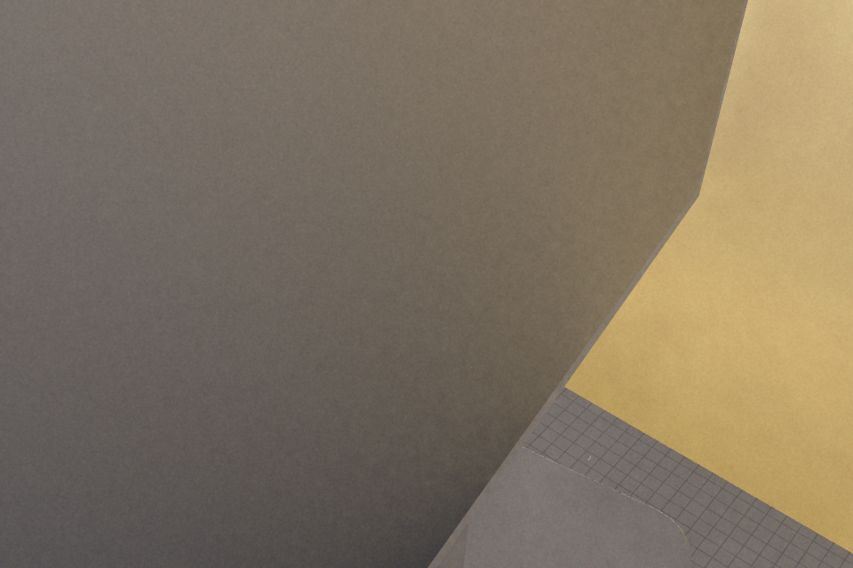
The range from the camera to the point at (564, 402) is 24.4 in.
The actual distance between the point at (793, 272) and the point at (683, 110) is close to 6.6 in.
Of the point at (793, 272) and the point at (683, 110), the one nearer the lens is the point at (683, 110).
Looking through the camera, the point at (269, 119) is about 8.5 in away.
The point at (369, 462) and the point at (735, 453) differ in depth, and the closer of them is the point at (369, 462).
Seen from the camera, the point at (561, 366) lies at a depth of 19.8 in.
